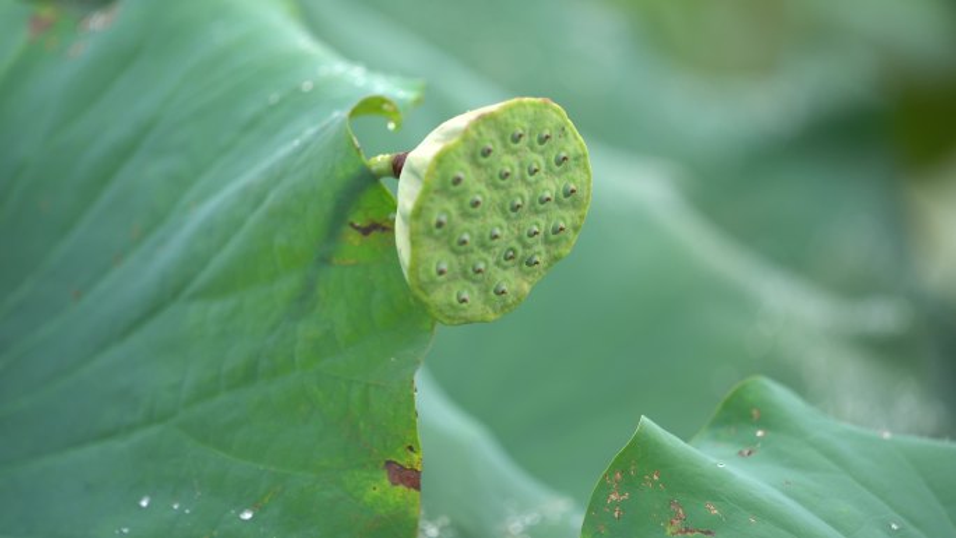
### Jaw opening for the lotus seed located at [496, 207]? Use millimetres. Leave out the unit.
90

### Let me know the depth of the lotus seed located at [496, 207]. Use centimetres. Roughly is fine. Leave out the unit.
66

